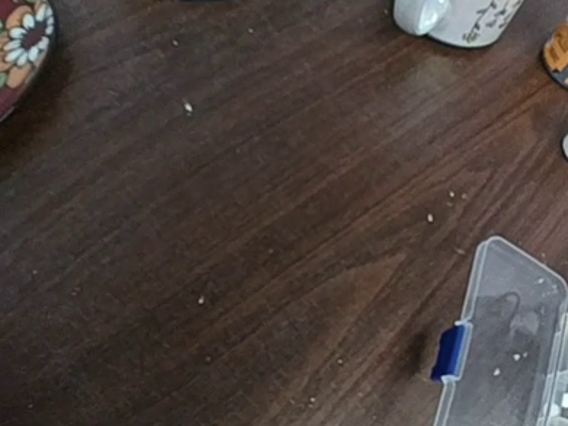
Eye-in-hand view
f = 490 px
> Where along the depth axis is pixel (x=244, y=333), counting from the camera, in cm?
~22.8 centimetres
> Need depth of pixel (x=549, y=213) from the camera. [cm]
~27.1 centimetres
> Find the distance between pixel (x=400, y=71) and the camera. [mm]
~305 millimetres
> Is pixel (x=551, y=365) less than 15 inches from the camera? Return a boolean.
True
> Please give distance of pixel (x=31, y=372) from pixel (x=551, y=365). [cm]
~26.6 centimetres
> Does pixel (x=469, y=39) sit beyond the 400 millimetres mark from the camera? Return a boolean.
False
